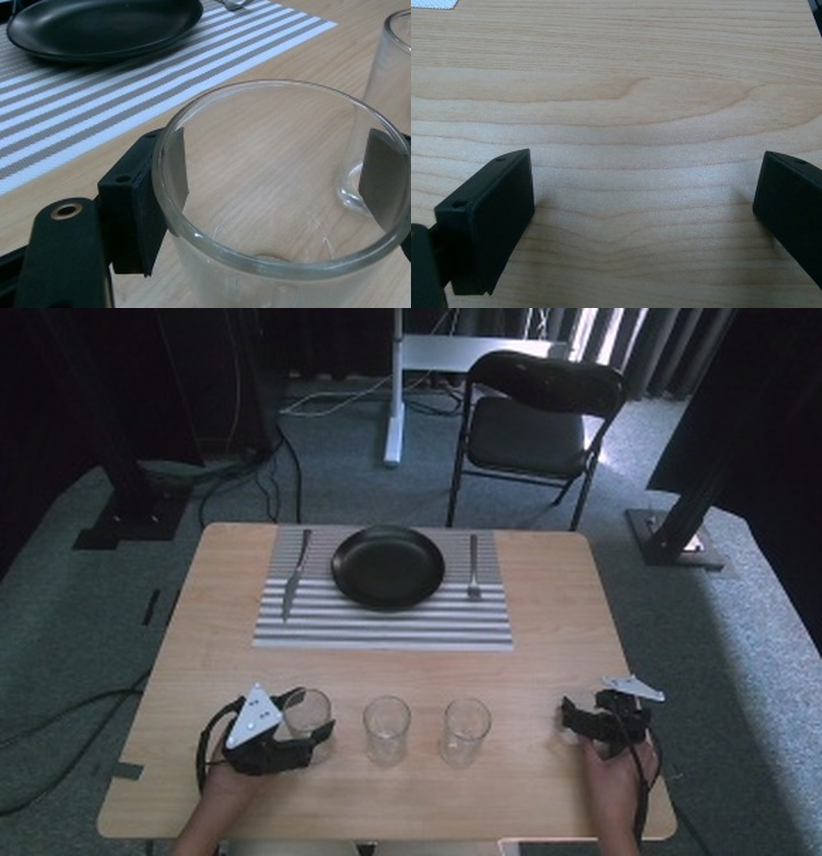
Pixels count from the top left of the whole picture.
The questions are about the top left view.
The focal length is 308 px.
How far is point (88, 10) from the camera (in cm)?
39.5
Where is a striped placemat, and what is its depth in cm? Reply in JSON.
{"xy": [52, 103], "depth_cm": 27.2}
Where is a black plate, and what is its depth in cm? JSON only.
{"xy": [106, 17], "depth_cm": 38.9}
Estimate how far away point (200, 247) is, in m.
0.06
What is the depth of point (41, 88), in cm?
29.0
